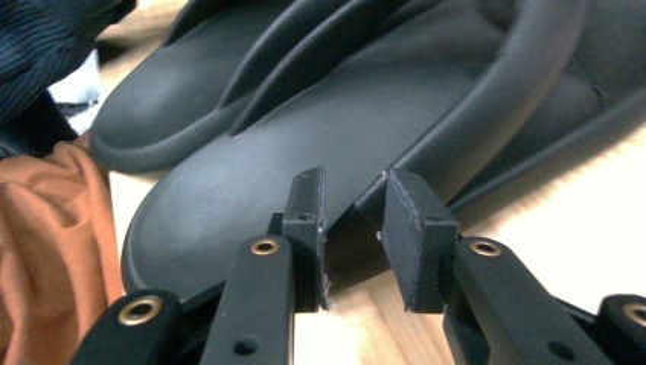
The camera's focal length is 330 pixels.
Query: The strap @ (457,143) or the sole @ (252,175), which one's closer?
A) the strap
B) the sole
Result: A
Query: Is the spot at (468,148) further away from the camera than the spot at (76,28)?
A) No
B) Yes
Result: A
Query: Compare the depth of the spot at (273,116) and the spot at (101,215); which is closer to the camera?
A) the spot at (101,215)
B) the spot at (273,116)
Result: B
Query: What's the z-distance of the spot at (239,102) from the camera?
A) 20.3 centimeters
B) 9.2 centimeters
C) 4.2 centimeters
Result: A
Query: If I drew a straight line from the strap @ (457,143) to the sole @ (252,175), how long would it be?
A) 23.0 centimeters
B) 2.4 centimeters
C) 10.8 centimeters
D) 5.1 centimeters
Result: C
